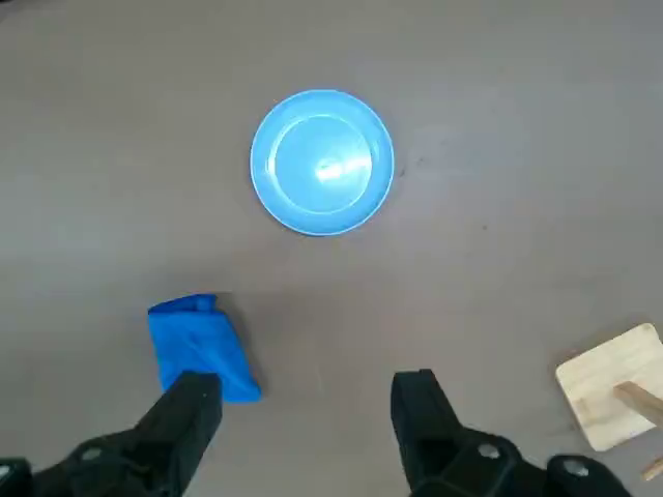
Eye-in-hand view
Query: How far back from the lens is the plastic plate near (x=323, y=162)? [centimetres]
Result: approximately 56.6 centimetres
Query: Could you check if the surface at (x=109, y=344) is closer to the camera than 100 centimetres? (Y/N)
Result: Y
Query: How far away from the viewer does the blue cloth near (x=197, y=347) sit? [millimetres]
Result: approximately 572 millimetres
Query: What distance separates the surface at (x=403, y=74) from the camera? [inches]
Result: approximately 21.9 inches
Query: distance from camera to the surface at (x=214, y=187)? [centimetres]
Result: approximately 57.7 centimetres
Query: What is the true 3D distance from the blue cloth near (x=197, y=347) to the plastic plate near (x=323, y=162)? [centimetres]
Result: approximately 32.0 centimetres
